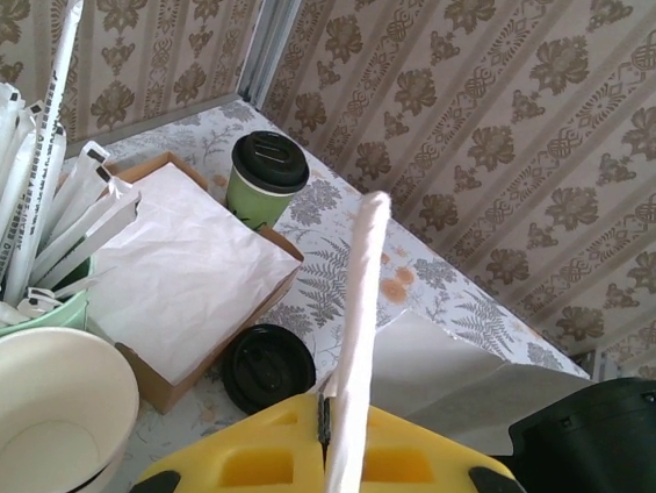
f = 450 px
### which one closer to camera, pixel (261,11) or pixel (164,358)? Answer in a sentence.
That would be pixel (164,358).

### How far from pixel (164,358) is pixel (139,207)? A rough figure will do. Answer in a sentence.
It comes to 181 mm.

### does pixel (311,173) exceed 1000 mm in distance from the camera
No.

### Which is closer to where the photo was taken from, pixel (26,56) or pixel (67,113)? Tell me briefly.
Pixel (26,56), I think.

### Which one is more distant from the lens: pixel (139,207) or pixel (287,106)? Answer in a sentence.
Pixel (287,106), it's more distant.

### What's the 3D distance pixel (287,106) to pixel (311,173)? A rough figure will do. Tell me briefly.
Just about 181 mm.

